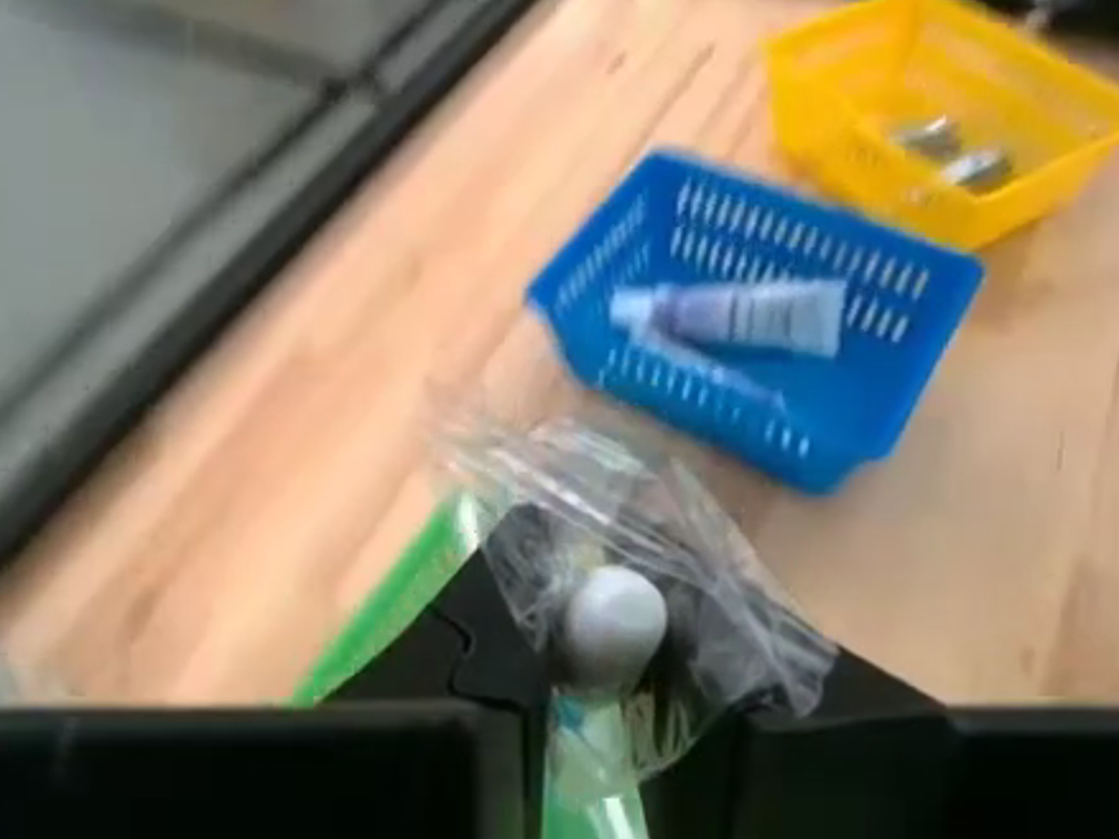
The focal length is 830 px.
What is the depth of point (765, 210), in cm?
36.9
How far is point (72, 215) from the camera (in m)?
1.850
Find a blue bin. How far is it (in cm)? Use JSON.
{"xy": [692, 223], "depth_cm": 39.8}
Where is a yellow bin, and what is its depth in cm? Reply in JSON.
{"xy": [913, 57], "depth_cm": 46.5}
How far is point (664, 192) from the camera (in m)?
0.392
